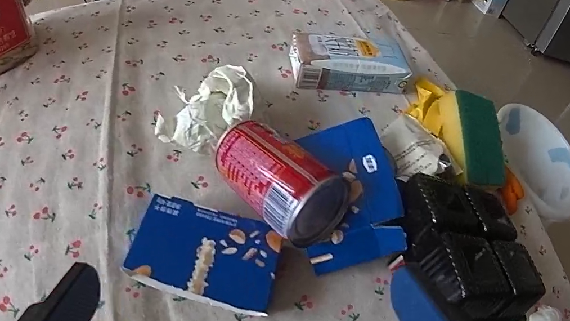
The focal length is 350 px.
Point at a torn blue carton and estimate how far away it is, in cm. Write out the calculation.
Location: (188, 250)
Edge pixels: (135, 235), (275, 274)
Apparent span = sqrt((275 - 135)^2 + (274 - 235)^2) = 145 px
Actual span ≈ 9.0 cm
Distance from the camera = focal length * actual span / apparent span = 350 * 9.0 / 145 = 21.7 cm
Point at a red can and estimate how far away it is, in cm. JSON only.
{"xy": [297, 194], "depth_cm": 18.5}
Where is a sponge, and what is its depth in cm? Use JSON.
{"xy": [466, 118], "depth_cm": 25.5}
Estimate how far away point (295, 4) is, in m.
0.420
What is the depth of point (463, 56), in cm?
99.8
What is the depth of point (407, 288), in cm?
9.5
